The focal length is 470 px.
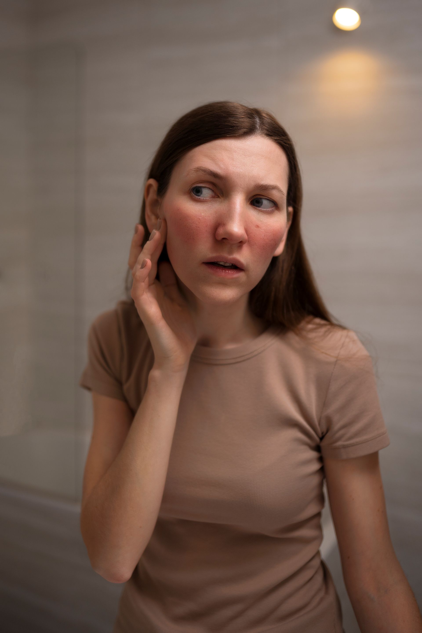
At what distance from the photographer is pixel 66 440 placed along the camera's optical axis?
158 centimetres

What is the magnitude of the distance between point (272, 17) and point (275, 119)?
884mm

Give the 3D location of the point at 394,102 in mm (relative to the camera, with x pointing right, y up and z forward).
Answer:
(481, 560, 1227)

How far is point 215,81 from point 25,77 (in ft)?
1.99

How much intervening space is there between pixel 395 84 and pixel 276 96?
0.36 m

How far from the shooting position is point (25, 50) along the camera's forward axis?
129 cm

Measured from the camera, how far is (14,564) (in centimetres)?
125

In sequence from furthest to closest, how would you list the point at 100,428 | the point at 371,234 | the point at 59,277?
1. the point at 59,277
2. the point at 371,234
3. the point at 100,428

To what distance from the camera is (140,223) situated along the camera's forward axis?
86cm

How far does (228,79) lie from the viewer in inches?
60.1

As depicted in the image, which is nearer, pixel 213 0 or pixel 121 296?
pixel 213 0

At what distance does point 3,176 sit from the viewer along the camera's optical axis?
3.91ft

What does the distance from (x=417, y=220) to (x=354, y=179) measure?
8.5 inches

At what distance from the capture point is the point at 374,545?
719mm

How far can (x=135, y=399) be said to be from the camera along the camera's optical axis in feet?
2.72

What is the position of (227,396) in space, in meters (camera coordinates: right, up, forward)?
(0.03, -0.13, 0.77)

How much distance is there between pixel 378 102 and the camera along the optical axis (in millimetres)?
1251

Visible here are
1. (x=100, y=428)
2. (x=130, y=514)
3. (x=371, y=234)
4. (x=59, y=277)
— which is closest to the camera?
(x=130, y=514)

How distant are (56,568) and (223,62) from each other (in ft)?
5.30

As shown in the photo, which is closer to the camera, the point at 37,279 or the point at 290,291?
the point at 290,291

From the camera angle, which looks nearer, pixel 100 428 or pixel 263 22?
pixel 100 428

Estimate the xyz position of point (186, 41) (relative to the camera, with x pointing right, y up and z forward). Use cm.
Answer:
(-8, 92, 156)

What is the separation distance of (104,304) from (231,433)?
1200 millimetres
